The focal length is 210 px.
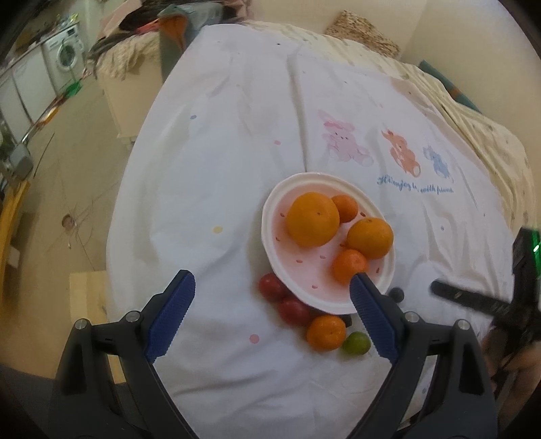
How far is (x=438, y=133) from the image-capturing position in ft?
1.782

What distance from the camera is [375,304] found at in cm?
7.9

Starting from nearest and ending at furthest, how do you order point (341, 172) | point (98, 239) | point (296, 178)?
point (296, 178) → point (341, 172) → point (98, 239)

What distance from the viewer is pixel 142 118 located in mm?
658

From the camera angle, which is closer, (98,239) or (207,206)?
(207,206)

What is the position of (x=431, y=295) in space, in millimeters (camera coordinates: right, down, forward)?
(258, 128, 245)

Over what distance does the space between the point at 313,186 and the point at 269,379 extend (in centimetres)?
25.0

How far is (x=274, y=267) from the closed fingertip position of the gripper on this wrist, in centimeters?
7.6

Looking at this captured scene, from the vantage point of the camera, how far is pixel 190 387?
0.465 feet

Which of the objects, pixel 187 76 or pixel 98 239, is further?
pixel 98 239

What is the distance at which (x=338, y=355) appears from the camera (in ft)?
0.620

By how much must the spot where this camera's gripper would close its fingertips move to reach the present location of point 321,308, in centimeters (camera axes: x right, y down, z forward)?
(5.0, 5.9, 6.3)

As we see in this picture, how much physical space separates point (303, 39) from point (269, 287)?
955 millimetres

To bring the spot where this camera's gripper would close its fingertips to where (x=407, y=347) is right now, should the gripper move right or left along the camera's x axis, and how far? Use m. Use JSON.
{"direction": "right", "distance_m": 0.048}

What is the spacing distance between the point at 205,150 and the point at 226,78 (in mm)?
213

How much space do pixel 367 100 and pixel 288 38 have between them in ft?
1.417

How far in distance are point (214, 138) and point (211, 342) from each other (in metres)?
0.263

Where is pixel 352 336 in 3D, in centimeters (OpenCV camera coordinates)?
(9.0, 13.5, 19.4)

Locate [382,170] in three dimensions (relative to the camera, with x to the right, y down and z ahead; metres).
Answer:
(0.215, -0.092, 0.359)

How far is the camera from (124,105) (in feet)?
1.920

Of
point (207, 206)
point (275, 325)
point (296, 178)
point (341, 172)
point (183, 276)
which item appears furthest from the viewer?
point (341, 172)

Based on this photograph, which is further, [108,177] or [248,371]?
[108,177]

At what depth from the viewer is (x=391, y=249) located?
0.264 m

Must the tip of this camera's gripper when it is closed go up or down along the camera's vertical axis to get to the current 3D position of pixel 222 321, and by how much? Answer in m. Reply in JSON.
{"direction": "down", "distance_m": 0.068}

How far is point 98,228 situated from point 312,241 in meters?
0.890

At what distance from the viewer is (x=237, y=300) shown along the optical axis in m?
0.198

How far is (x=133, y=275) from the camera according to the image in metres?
0.196
